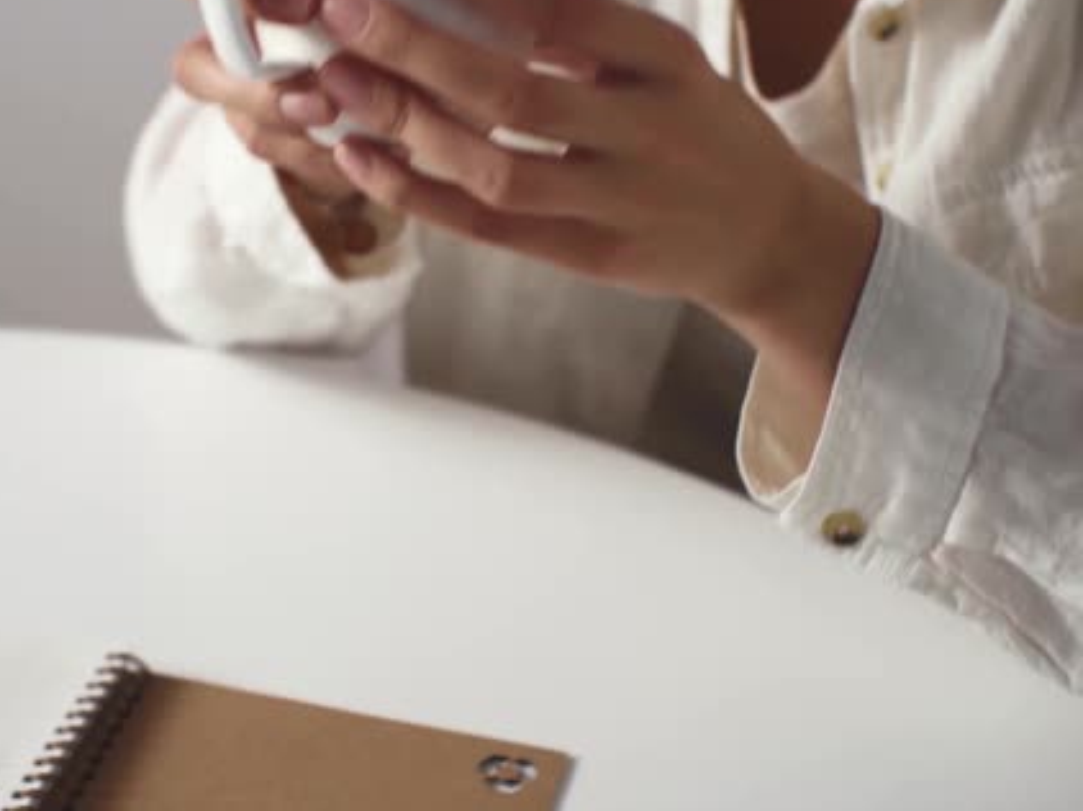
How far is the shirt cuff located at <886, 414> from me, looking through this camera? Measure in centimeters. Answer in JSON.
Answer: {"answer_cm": 70.1}
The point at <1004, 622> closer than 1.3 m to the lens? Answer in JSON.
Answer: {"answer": true}
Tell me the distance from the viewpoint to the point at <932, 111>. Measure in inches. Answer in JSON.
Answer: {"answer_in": 31.7}
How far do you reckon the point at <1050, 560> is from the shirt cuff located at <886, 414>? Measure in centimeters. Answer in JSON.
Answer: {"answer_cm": 6.6}
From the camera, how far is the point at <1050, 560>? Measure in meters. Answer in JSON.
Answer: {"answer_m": 0.709}
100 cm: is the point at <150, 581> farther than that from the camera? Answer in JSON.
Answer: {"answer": false}
